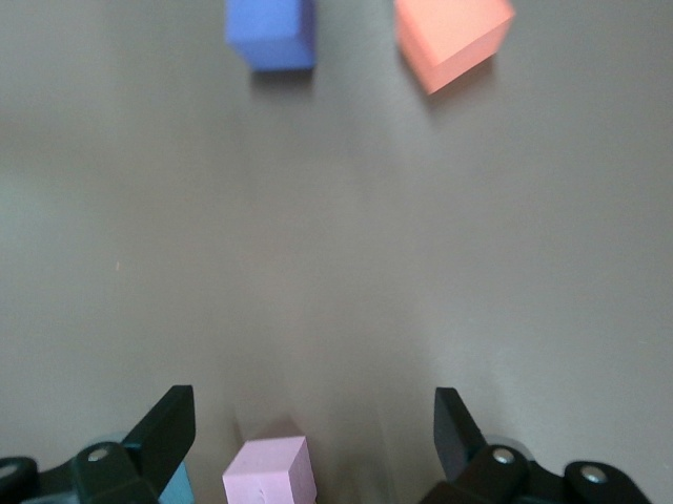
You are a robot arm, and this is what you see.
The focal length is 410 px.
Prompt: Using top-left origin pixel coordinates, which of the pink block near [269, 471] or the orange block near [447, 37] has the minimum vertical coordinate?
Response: the orange block

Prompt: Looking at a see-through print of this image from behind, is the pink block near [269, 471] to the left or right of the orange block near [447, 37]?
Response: right

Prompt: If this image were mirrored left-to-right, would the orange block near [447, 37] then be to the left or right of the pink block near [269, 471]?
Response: left

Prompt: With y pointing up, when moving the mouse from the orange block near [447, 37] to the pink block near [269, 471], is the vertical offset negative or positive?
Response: negative

